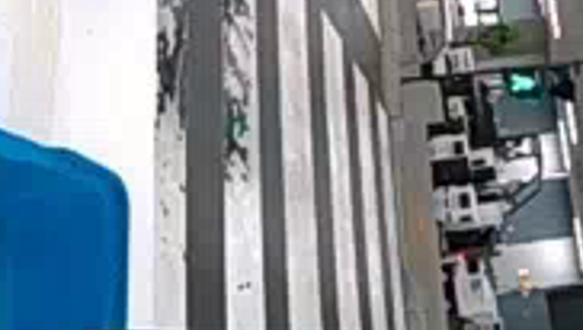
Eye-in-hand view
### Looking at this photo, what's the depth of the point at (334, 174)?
The depth is 4611 mm.

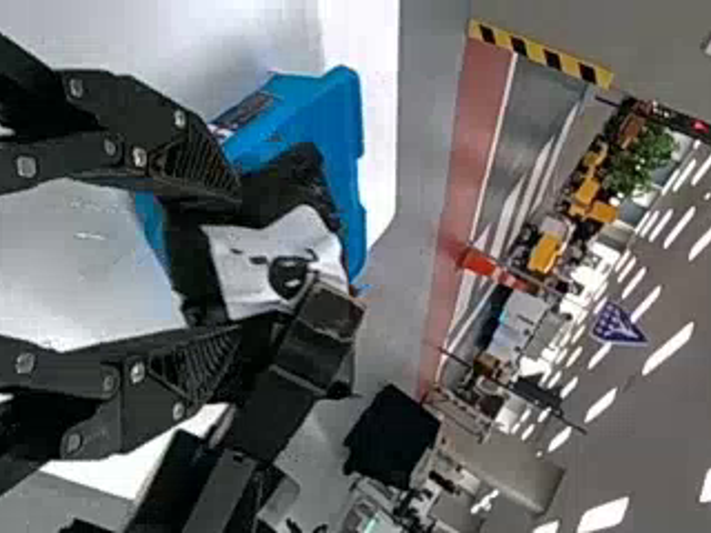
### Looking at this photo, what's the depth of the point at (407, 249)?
The depth is 3534 mm.

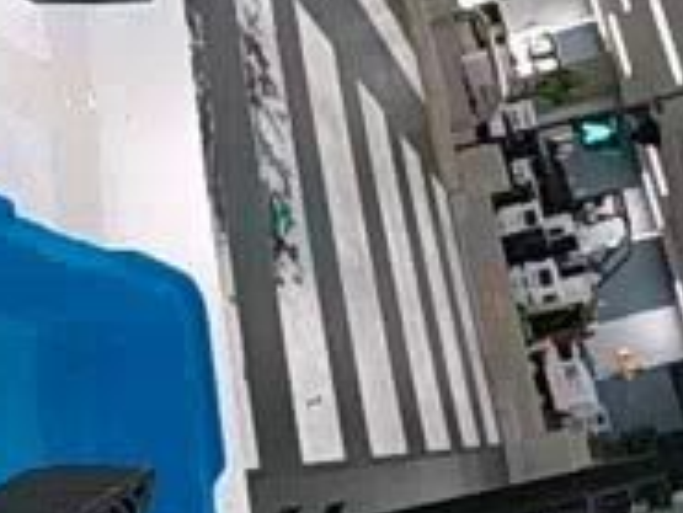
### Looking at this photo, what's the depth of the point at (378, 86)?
The depth is 5334 mm.

